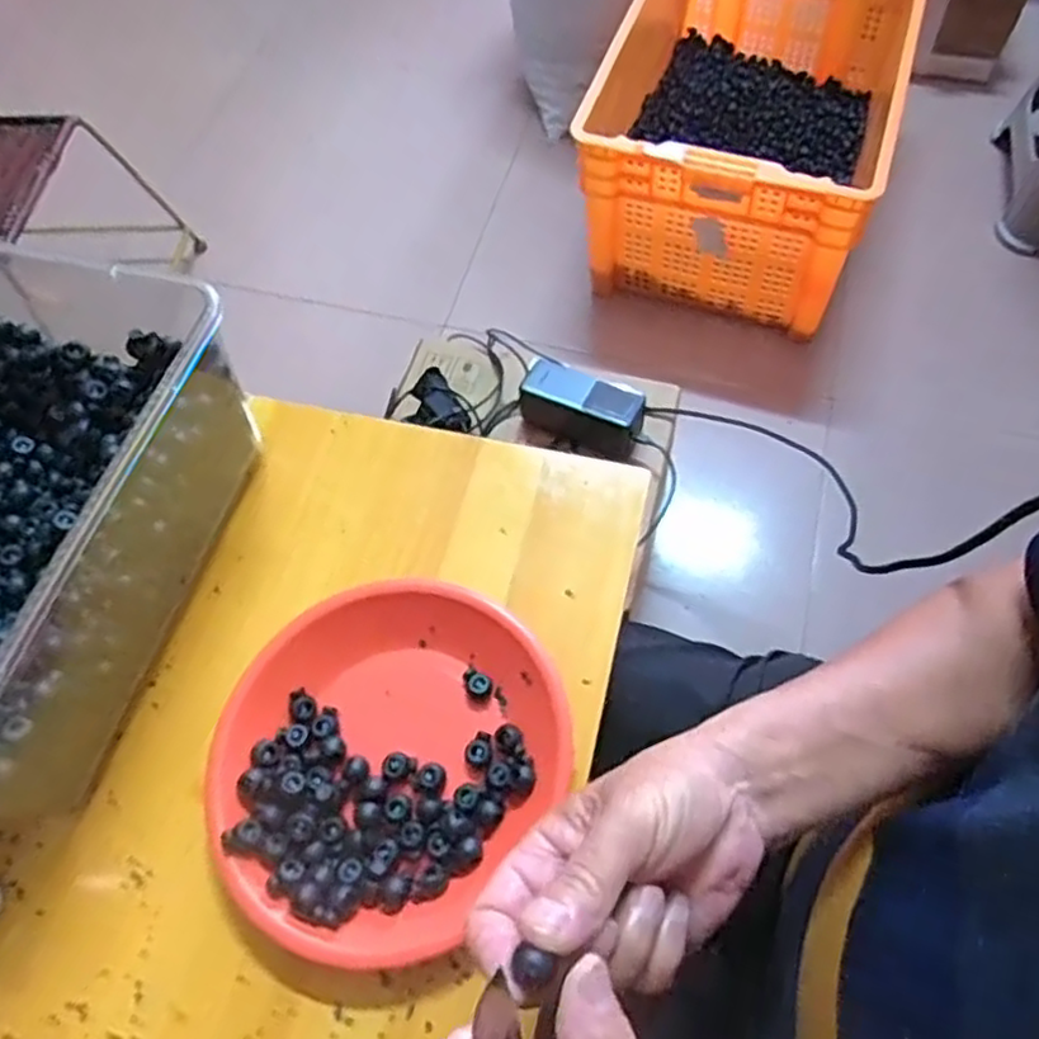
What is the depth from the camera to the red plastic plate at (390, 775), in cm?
44.8
